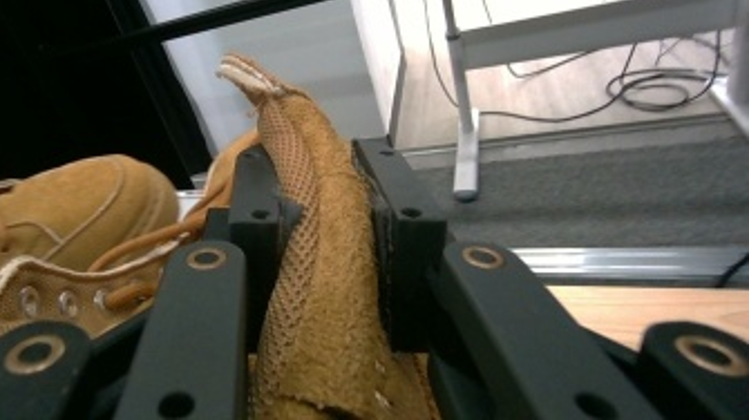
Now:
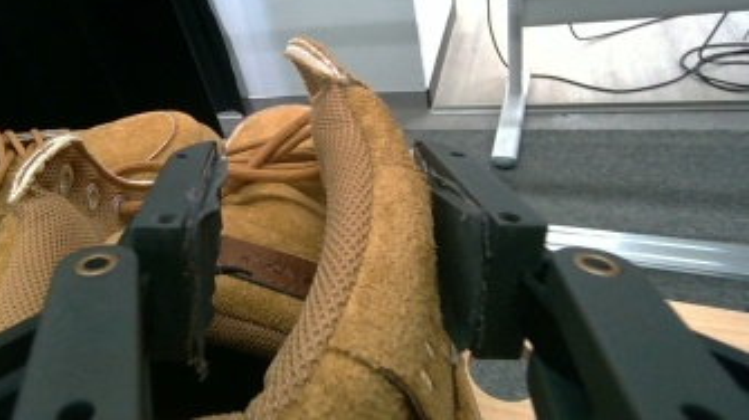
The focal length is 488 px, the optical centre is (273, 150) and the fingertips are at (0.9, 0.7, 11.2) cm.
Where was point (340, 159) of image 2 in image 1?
[285, 174]
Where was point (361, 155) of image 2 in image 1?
[305, 167]
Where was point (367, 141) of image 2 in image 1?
[310, 150]
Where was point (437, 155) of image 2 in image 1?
[366, 154]
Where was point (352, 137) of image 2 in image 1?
[294, 148]
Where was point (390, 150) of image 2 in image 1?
[333, 159]
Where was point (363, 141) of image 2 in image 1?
[306, 151]
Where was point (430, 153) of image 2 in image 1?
[362, 152]
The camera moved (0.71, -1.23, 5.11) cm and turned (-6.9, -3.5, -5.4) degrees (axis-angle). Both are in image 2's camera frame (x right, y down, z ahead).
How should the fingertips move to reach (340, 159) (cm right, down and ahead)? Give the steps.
In image 1: (285, 174)
Lens distortion: small
With the camera's turn undone = (285, 174) rotated by (6.9, 3.5, 5.4) degrees = (315, 118)
Parallax in y = 118 - 159 = -41 px
Pixels from centre = 118 - 150 = -32 px
Depth = (focal length · move down - pixels from centre · move ahead) / parallax = (488 · (-1.23) - (-32) · 5.11) / (-41) = (-600.24 - (-163.52)) / (-41) = -436.72 / (-41) = 10.7 cm
Right of the camera = (x - centre x) · depth / focal length = (340 - 273) · 10.7 / 488 = 1.5 cm
Down from the camera = (y - centre y) · depth / focal length = (159 - 150) · 10.7 / 488 = 0.2 cm
Offset = (right, down, depth) - fingertips = (1.5, 0.2, 10.7) - (0.9, 0.7, 11.2) = (0.6, -0.5, -0.5) cm
Between the fingers? yes
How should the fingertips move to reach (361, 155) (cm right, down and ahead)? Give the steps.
In image 1: (305, 167)
Lens distortion: small
With the camera's turn undone = (305, 167) rotated by (6.9, 3.5, 5.4) degrees = (336, 113)
Parallax in y = 113 - 155 = -42 px
Pixels from centre = 113 - 150 = -37 px
Depth = (focal length · move down - pixels from centre · move ahead) / parallax = (488 · (-1.23) - (-37) · 5.11) / (-42) = (-600.24 - (-189.07)) / (-42) = -411.17 / (-42) = 9.8 cm
Right of the camera = (x - centre x) · depth / focal length = (361 - 273) · 9.8 / 488 = 1.8 cm
Down from the camera = (y - centre y) · depth / focal length = (155 - 150) · 9.8 / 488 = 0.1 cm
Offset = (right, down, depth) - fingertips = (1.8, 0.1, 9.8) - (0.9, 0.7, 11.2) = (0.9, -0.6, -1.4) cm
Between the fingers? yes
